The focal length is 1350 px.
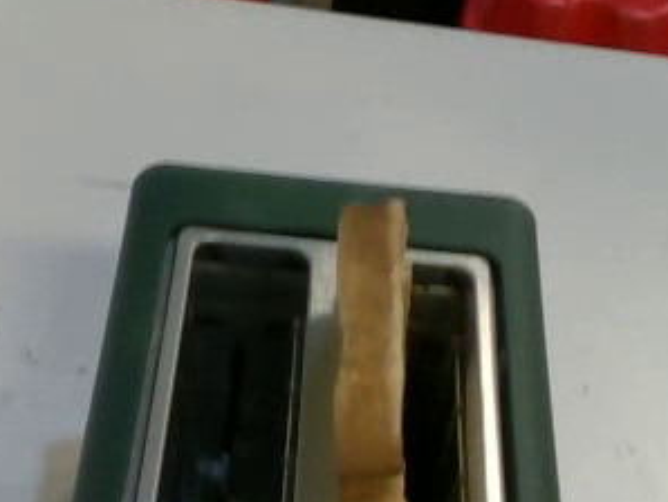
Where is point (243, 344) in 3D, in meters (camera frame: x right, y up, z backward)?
(-0.029, -0.029, -0.429)

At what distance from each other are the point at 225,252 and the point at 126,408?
66mm

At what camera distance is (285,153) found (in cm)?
68.0

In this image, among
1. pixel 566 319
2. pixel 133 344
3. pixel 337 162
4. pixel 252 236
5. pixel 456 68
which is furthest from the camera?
pixel 456 68

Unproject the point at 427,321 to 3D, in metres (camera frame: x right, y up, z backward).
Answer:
(0.028, -0.022, -0.420)

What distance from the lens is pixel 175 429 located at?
0.367m

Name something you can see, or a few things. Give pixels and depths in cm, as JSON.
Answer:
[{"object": "toaster", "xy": [323, 485], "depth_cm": 34.2}]

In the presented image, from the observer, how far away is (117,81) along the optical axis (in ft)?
2.312

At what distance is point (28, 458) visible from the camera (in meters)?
0.528

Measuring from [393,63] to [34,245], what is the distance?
234 mm

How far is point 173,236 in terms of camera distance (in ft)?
1.329

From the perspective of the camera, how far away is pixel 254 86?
0.715m

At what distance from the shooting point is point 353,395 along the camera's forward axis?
30.8cm

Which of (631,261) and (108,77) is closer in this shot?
(631,261)

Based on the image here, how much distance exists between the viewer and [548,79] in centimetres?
74.9

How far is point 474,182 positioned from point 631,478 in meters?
0.181

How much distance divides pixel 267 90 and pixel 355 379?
422mm

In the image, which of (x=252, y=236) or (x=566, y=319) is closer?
(x=252, y=236)
